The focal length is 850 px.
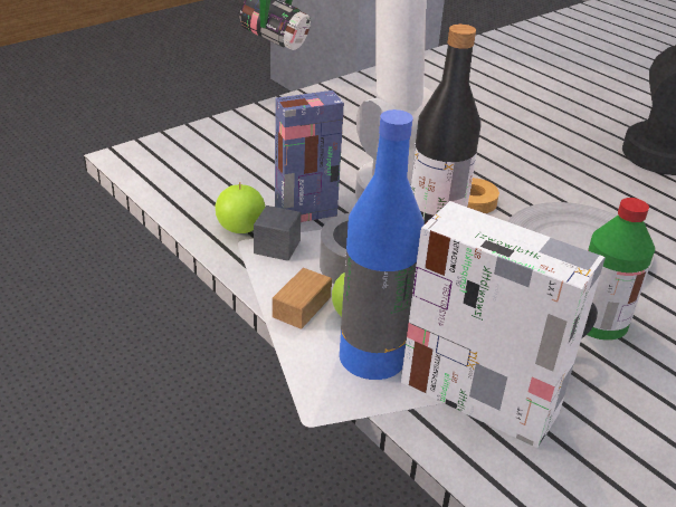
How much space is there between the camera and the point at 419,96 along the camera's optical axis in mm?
1147

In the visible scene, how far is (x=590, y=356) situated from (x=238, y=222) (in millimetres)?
468

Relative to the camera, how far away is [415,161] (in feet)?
3.519

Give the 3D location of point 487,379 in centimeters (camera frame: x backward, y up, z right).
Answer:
(-86.7, -12.7, 15.1)

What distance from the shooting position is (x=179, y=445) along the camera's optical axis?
6.252ft

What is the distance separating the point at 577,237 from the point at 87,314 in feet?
4.827

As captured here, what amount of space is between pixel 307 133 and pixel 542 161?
43.8 cm

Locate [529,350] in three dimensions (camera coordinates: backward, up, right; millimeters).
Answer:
(-819, -92, 181)

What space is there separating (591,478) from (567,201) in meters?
0.519

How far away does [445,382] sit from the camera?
2.960 feet

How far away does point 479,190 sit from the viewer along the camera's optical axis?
1257 millimetres

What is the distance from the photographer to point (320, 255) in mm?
1095

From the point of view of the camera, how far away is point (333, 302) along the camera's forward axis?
1.003 meters

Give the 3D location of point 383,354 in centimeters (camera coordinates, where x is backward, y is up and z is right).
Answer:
(-92.2, -10.9, 4.9)

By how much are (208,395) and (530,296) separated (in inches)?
53.98

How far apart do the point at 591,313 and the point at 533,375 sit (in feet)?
0.559

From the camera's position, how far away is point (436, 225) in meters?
0.824

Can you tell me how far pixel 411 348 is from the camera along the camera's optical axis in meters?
0.906
